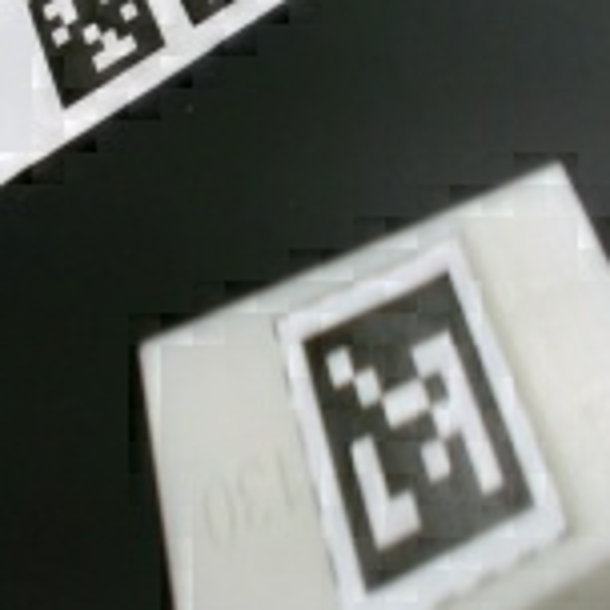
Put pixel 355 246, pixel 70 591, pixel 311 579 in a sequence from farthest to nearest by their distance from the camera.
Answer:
pixel 355 246
pixel 70 591
pixel 311 579

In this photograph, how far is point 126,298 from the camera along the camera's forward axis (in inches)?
9.05

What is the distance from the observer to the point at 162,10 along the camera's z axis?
0.290m

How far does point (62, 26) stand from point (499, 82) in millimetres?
194

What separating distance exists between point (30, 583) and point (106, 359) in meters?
0.051

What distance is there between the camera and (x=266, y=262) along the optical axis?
0.786ft

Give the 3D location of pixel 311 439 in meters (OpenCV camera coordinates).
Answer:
(0.001, 0.008, 0.063)

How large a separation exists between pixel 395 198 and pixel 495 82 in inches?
2.43

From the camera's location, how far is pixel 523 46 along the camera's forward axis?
0.292 meters

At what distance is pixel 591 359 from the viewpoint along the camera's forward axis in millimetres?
67

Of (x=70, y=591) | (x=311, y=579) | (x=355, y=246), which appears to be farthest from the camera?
(x=355, y=246)

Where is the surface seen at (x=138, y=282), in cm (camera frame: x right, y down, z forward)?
(-6.2, -0.5, 23.3)

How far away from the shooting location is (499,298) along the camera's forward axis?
0.228ft

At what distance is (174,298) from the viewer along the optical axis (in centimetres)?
23.1

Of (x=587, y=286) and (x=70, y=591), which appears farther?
(x=70, y=591)

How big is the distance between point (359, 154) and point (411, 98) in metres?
0.031

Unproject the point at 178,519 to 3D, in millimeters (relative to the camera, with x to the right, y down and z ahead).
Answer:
(-12, 12, 59)

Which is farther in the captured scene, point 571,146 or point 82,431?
point 571,146

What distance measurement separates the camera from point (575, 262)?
0.071 metres

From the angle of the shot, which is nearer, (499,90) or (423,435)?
(423,435)

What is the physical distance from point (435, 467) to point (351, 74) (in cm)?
22.7

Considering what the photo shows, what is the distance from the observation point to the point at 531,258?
0.235 feet
